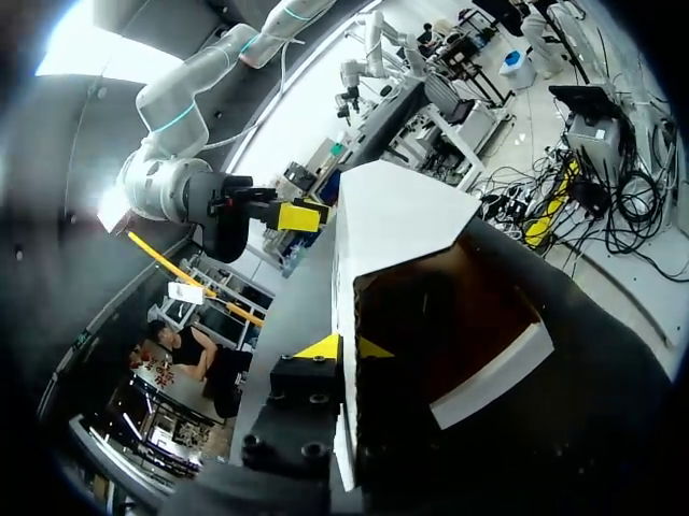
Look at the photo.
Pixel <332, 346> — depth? approximately 0.10 m
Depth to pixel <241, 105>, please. approximately 3.56 m
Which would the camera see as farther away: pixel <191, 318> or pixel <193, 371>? pixel <191, 318>
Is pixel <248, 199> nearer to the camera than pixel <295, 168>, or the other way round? pixel <248, 199>
